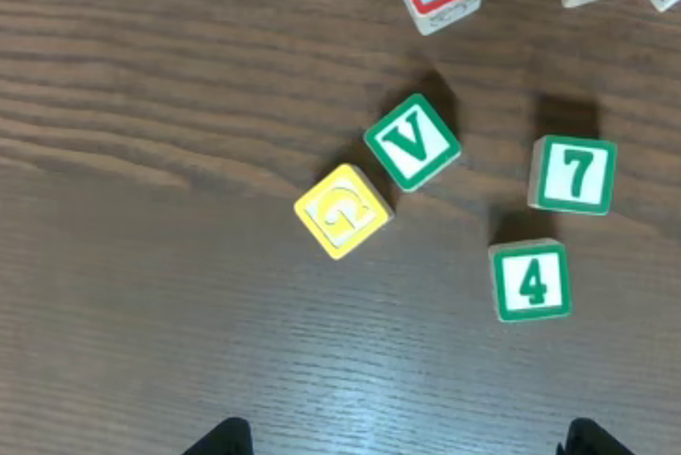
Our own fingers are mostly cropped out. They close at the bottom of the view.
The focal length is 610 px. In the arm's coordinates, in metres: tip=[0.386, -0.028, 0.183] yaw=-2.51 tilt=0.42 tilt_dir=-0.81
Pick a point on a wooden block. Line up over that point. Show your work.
Wooden block: pixel (345, 210)
Spot straight below the gripper: (422, 294)
Error right in the picture: about -0.032 m
Error up in the picture: about 0.039 m
Picture right, in the arm's axes = (cos(yaw), sin(yaw)) = (cos(-2.51), sin(-2.51)) = (-0.807, -0.590)
Picture up, in the arm's axes = (-sin(yaw), cos(yaw)) = (0.590, -0.807)
Move = error right * picture right + error up * picture up = -0.032 * (-0.807, -0.590) + 0.039 * (0.590, -0.807) = (0.049, -0.013) m
Target = tip + move = (0.386, -0.028) + (0.049, -0.013) = (0.435, -0.041) m
Length of the move = sqrt(0.049^2 + (-0.013)^2) = 0.051 m
Already lined up (within 0.02 m)? 0.051 >= 0.02, so no
